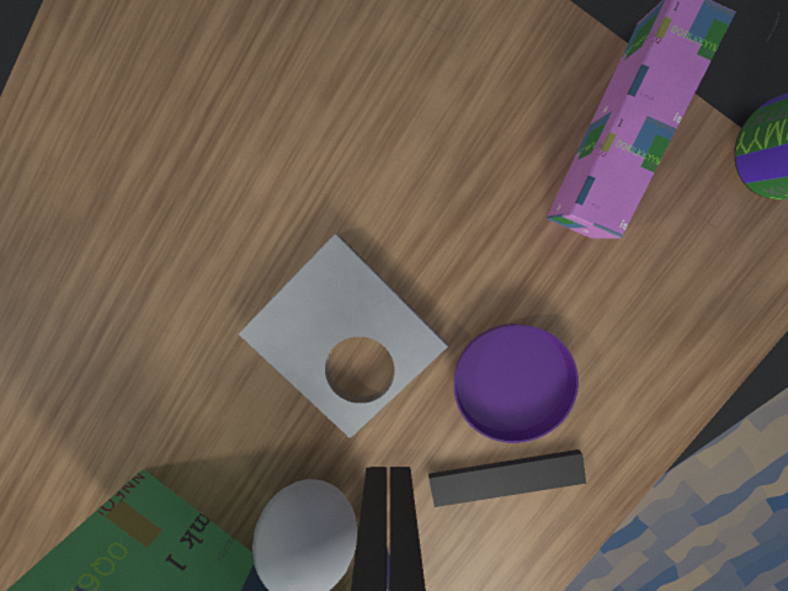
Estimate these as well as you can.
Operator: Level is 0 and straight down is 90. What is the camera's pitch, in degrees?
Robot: 81 degrees
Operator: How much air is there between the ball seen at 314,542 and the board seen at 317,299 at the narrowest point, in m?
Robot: 0.03 metres
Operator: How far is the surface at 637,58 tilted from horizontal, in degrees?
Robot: 90 degrees
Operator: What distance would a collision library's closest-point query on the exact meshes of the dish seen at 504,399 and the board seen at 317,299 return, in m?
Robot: 0.01 metres
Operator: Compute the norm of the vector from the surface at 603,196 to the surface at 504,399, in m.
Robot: 0.12 metres
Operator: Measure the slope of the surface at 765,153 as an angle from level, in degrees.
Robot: 90 degrees
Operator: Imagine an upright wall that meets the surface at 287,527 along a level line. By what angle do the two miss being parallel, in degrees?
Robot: 40 degrees
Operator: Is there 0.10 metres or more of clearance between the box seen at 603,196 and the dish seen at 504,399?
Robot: nope
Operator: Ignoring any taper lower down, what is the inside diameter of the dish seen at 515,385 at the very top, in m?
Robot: 0.07 metres
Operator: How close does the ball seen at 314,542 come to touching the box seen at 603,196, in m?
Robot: 0.19 metres
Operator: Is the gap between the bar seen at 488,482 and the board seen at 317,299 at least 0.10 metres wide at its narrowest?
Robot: nope
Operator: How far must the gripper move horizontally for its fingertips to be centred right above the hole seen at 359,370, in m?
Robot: 0.02 metres
